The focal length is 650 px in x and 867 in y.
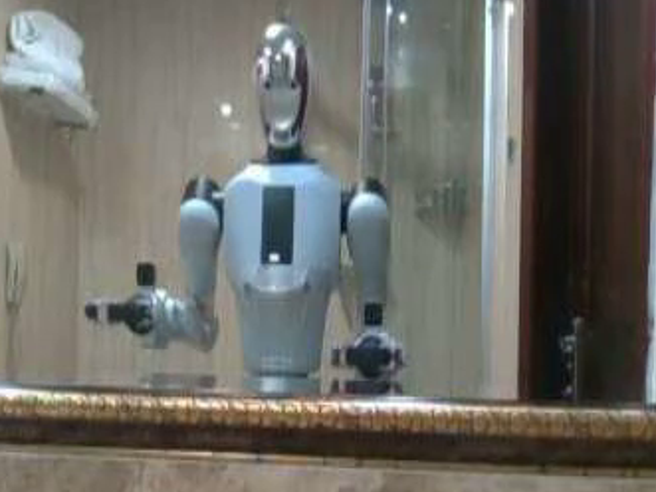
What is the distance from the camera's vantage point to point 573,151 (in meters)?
1.084

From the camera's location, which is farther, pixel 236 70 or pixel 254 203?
pixel 236 70

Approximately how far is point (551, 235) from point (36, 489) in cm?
85.1

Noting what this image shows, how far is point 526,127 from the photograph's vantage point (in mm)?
1131

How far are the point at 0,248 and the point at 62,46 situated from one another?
0.392 meters

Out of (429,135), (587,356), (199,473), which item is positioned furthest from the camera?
(429,135)

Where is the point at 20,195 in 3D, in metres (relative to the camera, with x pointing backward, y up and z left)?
(-1.561, 0.091, 0.749)

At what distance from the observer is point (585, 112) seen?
1054 mm

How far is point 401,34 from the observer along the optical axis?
1605 millimetres

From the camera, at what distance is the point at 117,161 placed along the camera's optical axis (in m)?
1.787

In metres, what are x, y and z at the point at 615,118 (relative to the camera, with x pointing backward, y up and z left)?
(-0.976, 0.139, -0.422)

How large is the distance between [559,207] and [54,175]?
1251 mm

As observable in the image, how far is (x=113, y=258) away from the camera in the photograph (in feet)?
5.773

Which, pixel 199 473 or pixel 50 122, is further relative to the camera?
pixel 50 122

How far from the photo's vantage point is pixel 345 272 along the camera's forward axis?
42.03 inches

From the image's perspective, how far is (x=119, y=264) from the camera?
1.752 meters

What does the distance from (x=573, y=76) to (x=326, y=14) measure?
69.9cm

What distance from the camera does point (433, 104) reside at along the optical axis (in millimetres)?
1600

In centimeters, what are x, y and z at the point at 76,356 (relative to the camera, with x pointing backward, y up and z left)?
(-176.8, -23.1, 70.6)

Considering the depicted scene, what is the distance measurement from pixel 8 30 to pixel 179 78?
43.8cm

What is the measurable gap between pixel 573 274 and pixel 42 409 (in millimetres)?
830

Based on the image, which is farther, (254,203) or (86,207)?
(86,207)

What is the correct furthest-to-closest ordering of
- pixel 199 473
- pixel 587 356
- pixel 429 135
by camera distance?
pixel 429 135 > pixel 587 356 > pixel 199 473
